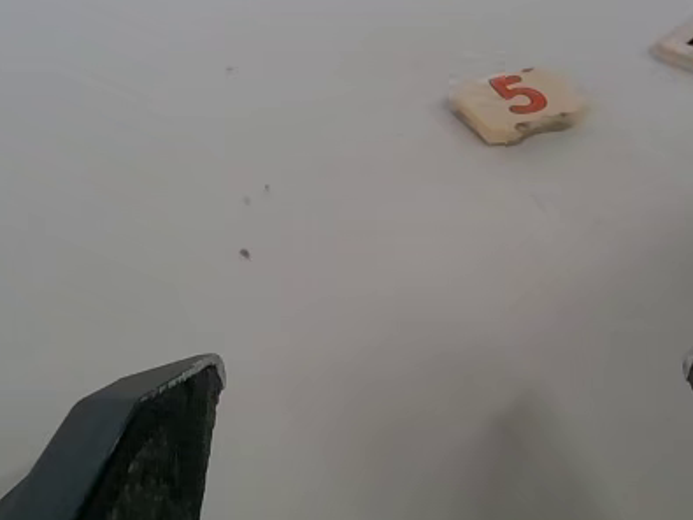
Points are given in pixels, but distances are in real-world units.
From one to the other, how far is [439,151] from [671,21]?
0.431 ft

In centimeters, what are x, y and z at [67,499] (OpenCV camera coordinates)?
(-2.4, 2.1, 6.1)

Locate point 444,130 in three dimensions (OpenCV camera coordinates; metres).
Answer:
(0.031, -0.040, 0.219)

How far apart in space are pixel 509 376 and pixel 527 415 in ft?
0.034

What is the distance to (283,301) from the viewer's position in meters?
0.165

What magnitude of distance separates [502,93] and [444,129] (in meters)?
0.023

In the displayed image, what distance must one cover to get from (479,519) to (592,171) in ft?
0.389

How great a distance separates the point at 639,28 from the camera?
0.871 feet

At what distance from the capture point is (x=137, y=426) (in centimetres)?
7.2

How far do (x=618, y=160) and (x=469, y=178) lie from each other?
0.047 metres

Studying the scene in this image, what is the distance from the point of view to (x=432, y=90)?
0.236m

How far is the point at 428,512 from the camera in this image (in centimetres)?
12.3

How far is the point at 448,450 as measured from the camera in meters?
0.133

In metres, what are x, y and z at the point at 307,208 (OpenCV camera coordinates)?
(-0.010, -0.014, 0.192)

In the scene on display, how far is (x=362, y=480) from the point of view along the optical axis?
12.8 centimetres

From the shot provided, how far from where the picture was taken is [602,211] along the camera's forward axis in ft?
0.619

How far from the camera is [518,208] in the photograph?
0.625ft
